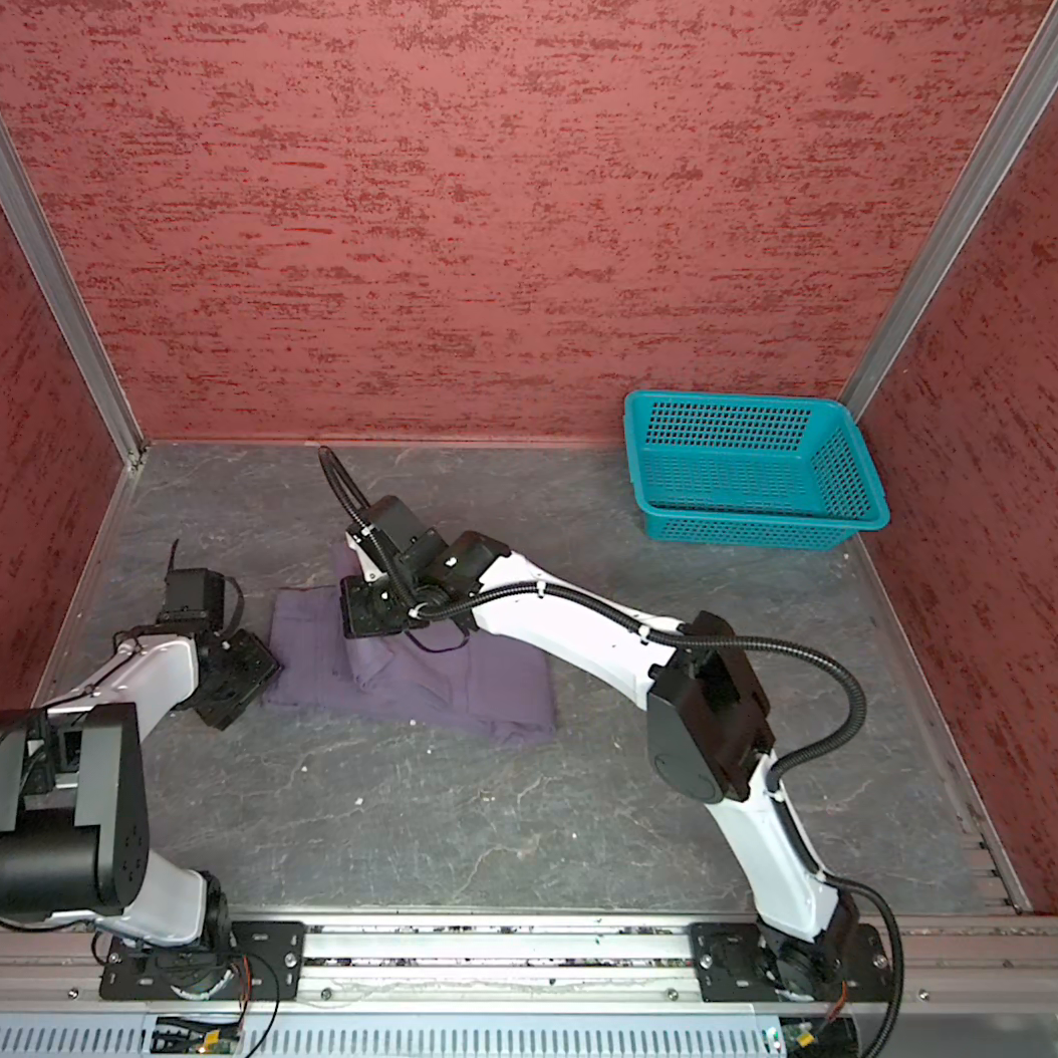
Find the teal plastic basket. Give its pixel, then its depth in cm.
(706, 468), 120.9 cm
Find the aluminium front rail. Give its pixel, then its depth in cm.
(55, 964), 76.7 cm
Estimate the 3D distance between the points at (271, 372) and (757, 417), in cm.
78.9
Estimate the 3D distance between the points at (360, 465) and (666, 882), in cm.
74.6
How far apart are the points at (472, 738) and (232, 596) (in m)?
0.403
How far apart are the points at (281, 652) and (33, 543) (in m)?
0.373
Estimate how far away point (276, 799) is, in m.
0.866
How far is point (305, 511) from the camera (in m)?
1.150
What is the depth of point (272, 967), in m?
0.746
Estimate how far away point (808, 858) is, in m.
0.628
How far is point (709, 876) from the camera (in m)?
0.814
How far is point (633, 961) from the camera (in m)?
0.769
